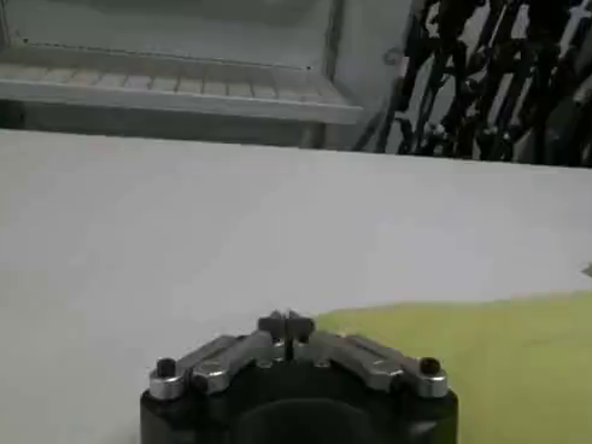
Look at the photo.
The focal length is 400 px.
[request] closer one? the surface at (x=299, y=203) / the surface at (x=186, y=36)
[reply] The surface at (x=299, y=203).
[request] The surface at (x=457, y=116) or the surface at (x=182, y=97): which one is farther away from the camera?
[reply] The surface at (x=457, y=116).
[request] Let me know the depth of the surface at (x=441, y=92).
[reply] 41.4 inches.
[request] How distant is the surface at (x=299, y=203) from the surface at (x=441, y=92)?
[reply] 33.2 inches.
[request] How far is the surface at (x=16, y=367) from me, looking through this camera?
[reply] 6.8 inches.
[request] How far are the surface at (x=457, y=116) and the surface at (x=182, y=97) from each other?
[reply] 25.5 inches.
